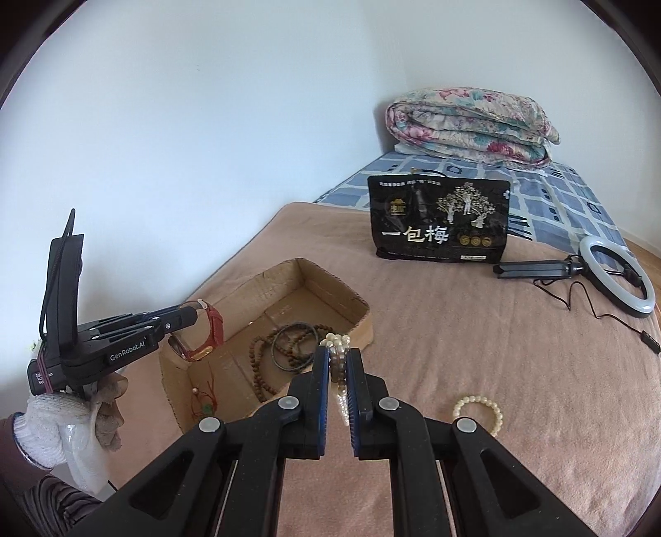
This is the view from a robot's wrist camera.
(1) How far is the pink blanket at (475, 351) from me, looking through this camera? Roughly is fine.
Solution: 0.28 m
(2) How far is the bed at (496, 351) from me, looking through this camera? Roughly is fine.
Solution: 0.27 m
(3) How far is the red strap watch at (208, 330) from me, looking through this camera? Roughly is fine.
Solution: 0.22 m
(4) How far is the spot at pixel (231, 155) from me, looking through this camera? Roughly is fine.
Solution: 0.47 m
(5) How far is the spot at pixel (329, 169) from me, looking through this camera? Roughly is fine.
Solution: 0.76 m
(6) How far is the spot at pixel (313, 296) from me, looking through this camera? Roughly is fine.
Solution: 0.40 m
